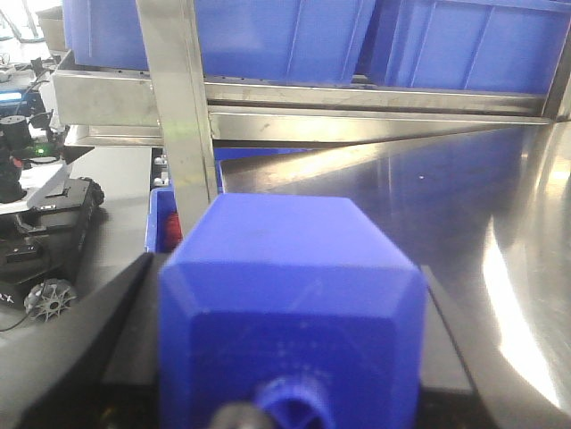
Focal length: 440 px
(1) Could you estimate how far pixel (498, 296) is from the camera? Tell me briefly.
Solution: From where the picture was taken, pixel (498, 296) is about 40cm away.
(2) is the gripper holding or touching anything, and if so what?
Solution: looks like a blue blocky object
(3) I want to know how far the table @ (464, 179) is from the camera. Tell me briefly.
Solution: The z-distance from the camera to the table @ (464, 179) is 58cm.
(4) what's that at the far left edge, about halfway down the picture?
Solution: it's some black and white equipment with a small wheel-like part and wires.
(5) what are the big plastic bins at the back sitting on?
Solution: a metal shelf
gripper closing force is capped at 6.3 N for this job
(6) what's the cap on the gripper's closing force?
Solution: the closing force is capped at 6.3 N.
